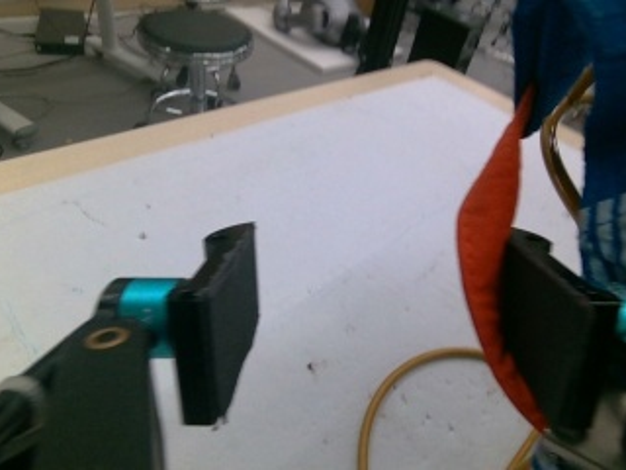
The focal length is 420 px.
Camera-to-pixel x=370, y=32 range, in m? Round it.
1.40 m

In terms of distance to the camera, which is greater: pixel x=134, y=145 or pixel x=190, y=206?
Pixel x=134, y=145

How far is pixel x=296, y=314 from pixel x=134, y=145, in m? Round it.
0.25 m

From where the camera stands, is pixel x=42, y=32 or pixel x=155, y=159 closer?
Pixel x=155, y=159

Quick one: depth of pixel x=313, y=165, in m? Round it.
0.41 m

